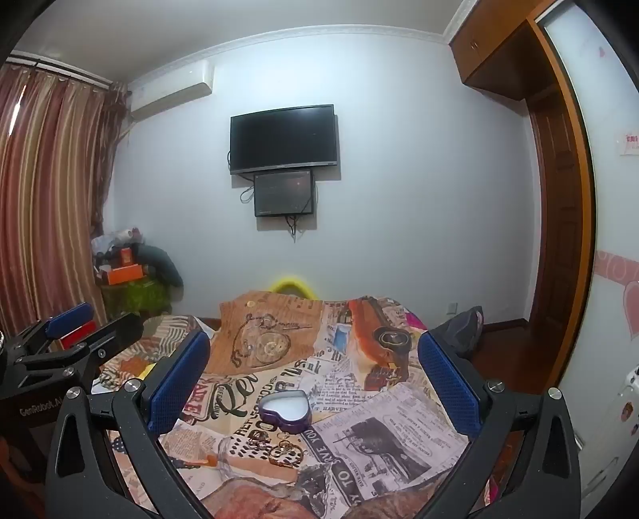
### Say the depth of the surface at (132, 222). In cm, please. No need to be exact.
Approximately 174 cm

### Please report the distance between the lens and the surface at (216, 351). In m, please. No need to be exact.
Approximately 0.80 m

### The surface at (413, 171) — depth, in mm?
Approximately 1483 mm

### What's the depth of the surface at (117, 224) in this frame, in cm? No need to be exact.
Approximately 176 cm

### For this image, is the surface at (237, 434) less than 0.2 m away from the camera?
No

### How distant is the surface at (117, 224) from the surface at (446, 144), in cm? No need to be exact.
Approximately 283 cm

